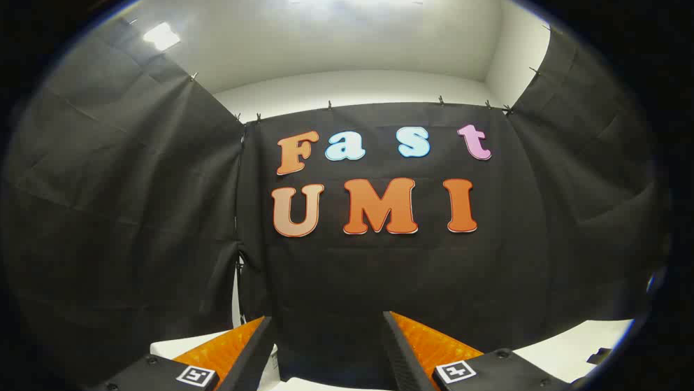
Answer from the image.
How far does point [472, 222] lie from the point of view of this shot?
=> 1113 millimeters.
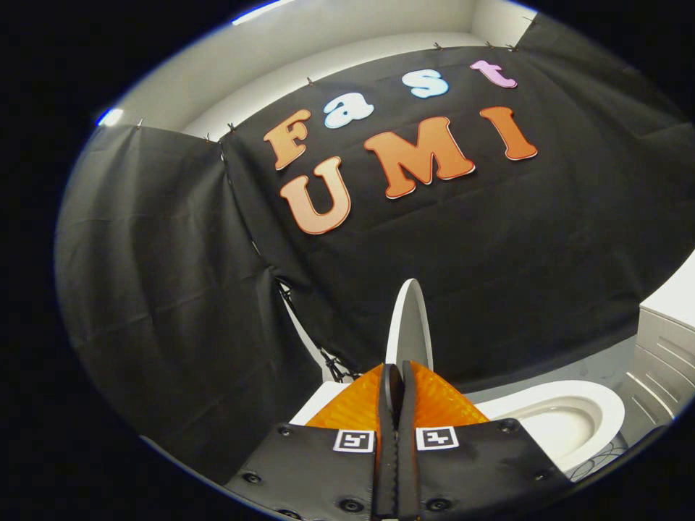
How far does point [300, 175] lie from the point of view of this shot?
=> 1070 millimeters.
